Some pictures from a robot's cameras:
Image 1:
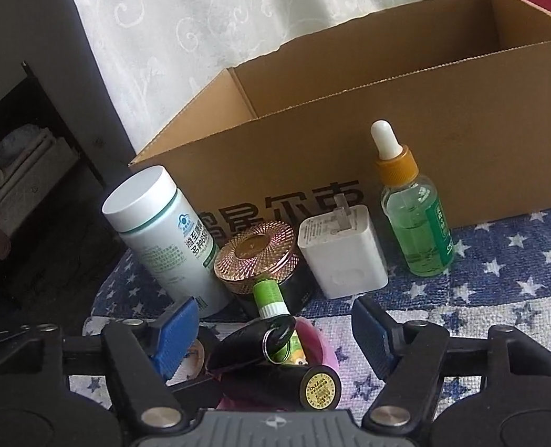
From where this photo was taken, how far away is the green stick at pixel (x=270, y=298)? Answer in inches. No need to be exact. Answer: 9in.
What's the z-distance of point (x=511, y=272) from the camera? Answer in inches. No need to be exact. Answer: 8in.
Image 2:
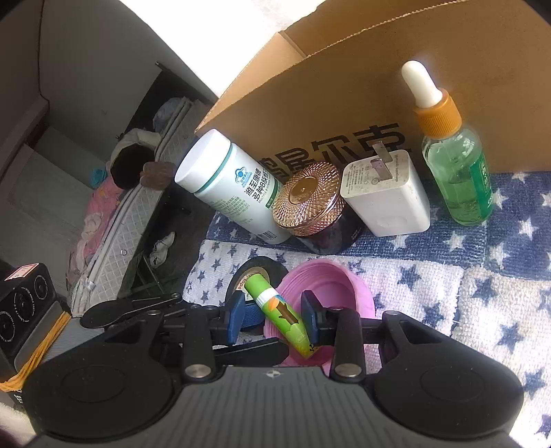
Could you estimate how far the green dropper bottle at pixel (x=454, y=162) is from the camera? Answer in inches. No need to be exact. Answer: 4in.
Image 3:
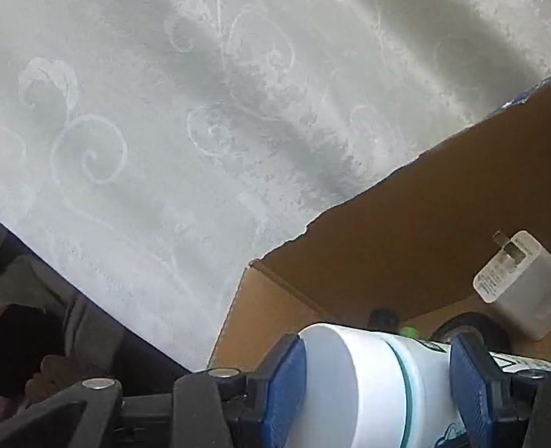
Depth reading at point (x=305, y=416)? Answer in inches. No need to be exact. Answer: 5in.
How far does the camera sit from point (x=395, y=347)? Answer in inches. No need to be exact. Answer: 5in.
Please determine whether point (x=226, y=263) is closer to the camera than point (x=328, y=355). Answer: No.
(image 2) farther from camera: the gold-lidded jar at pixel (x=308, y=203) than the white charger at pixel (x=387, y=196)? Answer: Yes.
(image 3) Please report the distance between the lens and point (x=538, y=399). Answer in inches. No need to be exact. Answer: 3in.
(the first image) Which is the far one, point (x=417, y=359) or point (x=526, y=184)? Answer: Point (x=526, y=184).
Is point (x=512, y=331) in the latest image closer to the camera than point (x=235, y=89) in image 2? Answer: No.
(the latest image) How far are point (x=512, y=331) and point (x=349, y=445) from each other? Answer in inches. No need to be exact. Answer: 9in.
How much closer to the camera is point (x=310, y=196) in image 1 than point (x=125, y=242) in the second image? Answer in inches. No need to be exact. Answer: 53in.
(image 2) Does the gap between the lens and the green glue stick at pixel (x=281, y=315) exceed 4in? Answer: Yes.
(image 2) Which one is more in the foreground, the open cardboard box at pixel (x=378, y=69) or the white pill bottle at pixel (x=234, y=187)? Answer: The open cardboard box.
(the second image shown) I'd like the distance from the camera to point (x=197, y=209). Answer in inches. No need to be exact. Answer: 74in.
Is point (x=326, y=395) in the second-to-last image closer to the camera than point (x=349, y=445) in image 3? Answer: Yes.
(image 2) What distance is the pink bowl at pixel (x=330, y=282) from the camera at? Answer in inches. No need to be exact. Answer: 7in.
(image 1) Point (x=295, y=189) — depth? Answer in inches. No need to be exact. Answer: 10in.
